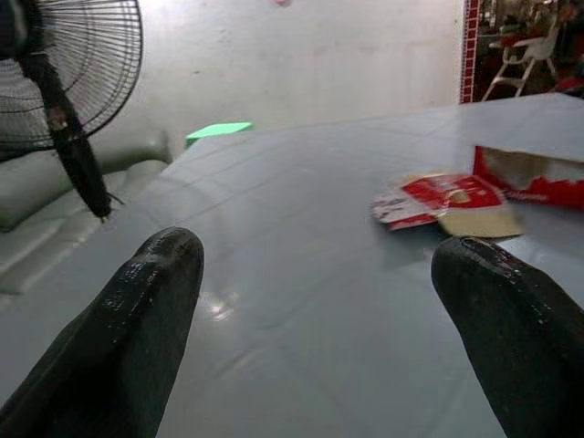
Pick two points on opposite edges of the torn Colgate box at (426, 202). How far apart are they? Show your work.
Physical span ≈ 12.3 cm
Opposite edges: (375, 199), (509, 208)
Span in pixels = √((509 - 375)² + (208 - 199)²) = 134 px
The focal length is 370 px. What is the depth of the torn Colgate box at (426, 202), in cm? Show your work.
Depth = focal length · physical span / span in pixels = 370 · 12.3 / 134 = 34.0 cm
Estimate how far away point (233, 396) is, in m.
0.20
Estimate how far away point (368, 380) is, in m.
0.20
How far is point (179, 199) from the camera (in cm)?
50.1
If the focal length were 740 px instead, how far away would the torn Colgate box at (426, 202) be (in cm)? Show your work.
Depth = focal length · physical span / span in pixels = 740 · 12.3 / 134 = 67.9 cm
